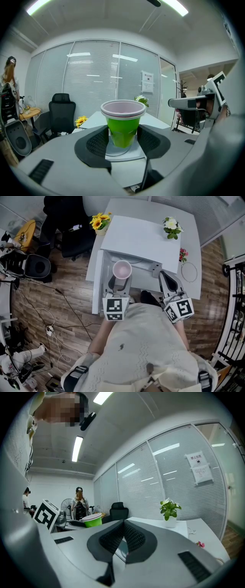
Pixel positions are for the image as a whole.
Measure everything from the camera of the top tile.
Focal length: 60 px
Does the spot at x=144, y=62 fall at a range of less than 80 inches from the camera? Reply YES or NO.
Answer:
YES
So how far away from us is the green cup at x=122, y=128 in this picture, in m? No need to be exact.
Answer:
0.07 metres
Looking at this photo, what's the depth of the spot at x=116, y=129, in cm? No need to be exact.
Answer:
7 centimetres
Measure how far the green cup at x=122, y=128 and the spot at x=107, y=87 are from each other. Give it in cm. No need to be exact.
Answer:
108 centimetres
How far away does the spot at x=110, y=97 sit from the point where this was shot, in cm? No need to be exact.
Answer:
110 centimetres
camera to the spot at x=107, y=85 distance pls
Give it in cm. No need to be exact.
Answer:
108 centimetres
